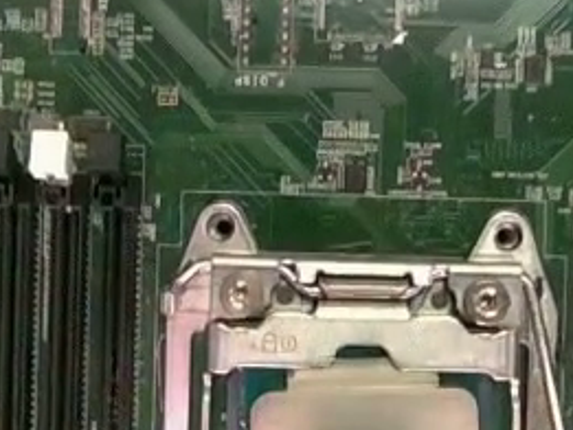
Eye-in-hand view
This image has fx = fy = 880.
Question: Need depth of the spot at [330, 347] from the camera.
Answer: 0.164 metres

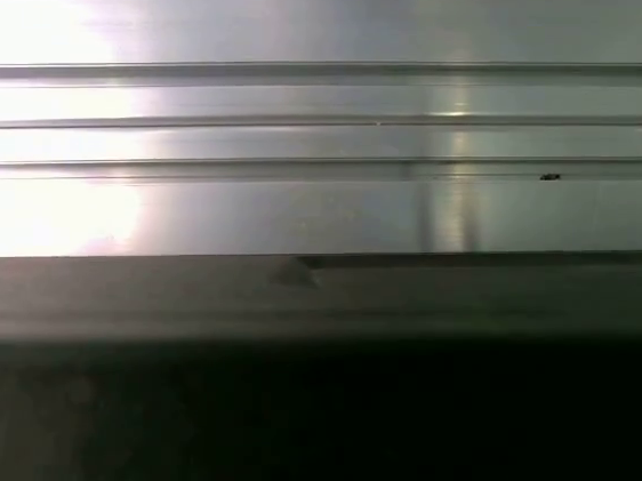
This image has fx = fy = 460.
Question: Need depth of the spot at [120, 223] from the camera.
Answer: 0.197 metres

